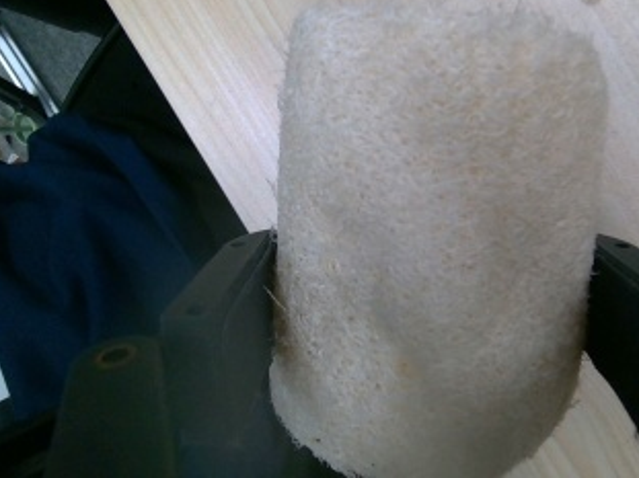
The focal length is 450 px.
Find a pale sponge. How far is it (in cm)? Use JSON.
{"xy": [442, 99], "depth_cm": 6.4}
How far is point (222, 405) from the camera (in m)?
0.068
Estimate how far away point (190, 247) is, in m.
0.261
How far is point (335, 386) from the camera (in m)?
0.078
